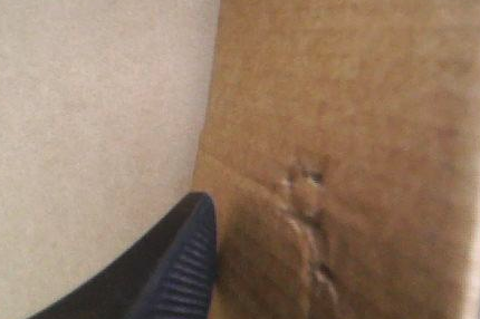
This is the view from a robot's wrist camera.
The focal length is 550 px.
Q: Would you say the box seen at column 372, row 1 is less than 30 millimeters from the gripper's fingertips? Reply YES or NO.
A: NO.
